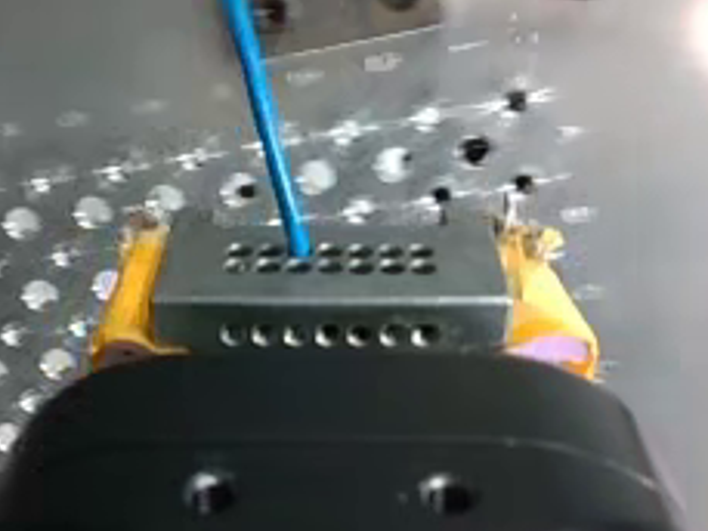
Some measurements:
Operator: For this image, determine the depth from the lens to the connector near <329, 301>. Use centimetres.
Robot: 11.9 cm
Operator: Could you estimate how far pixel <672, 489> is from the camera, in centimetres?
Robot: 25.1 cm
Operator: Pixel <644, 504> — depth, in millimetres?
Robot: 79 mm
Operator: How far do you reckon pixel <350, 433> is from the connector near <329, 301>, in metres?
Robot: 0.038 m
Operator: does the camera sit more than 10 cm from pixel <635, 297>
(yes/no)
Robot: yes
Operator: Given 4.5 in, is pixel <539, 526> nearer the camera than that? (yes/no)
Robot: yes
